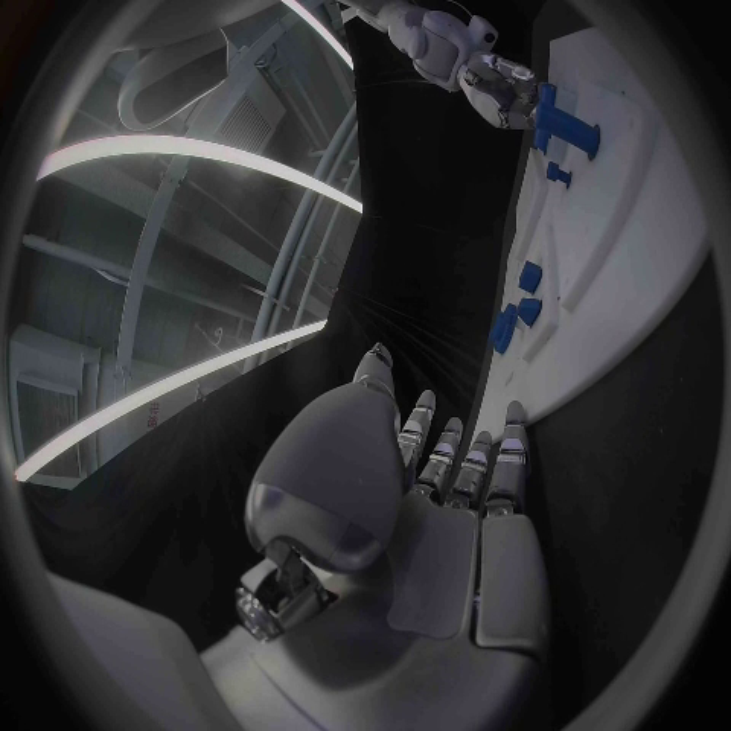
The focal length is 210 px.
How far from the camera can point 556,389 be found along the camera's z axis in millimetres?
75

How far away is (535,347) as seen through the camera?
105 mm

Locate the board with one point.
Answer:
(640, 259)

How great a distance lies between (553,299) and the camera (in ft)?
0.292
